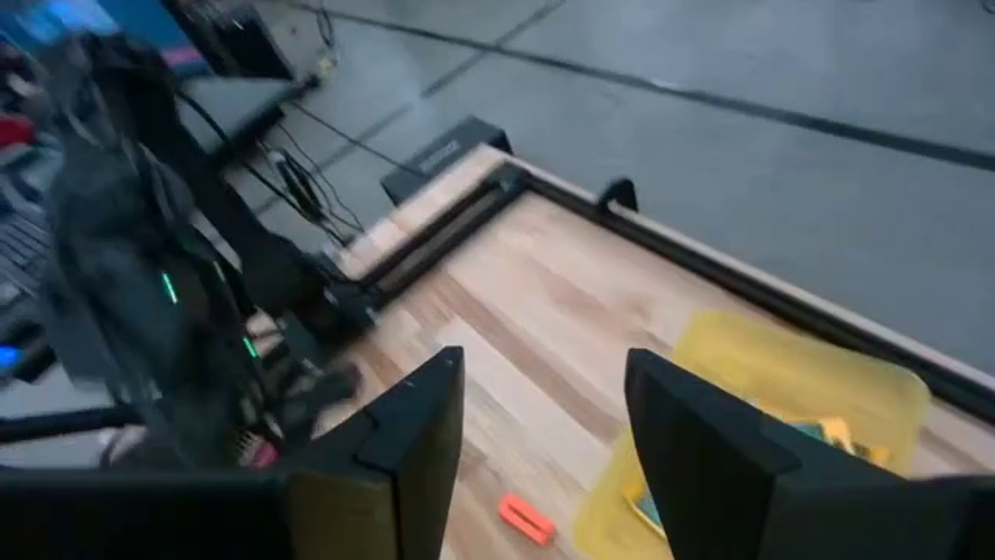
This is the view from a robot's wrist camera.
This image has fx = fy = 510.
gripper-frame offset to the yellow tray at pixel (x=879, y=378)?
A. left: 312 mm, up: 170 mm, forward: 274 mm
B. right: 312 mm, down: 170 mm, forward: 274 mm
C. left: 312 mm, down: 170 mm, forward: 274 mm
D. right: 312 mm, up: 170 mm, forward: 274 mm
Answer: B
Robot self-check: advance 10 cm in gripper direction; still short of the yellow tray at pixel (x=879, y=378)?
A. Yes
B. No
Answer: A
